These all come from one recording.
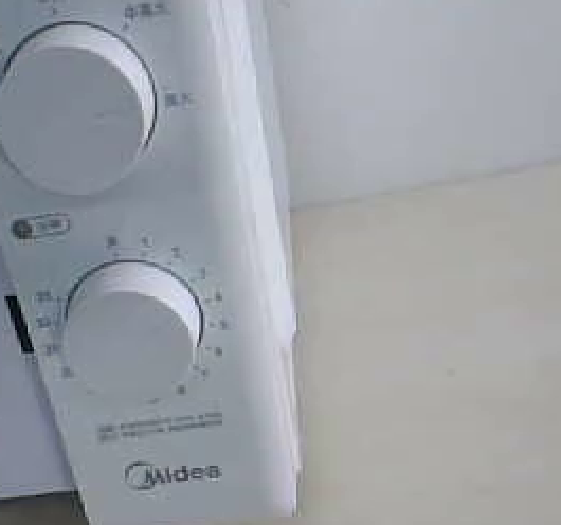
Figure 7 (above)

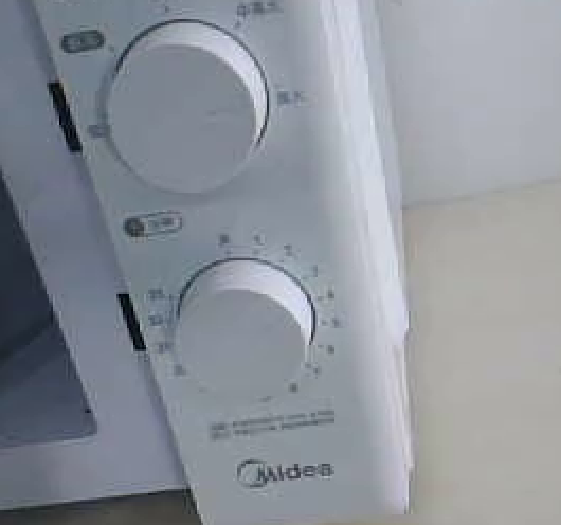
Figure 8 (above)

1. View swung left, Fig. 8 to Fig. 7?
no
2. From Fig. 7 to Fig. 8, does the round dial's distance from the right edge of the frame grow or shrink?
shrink
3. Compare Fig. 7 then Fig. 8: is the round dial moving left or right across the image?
right
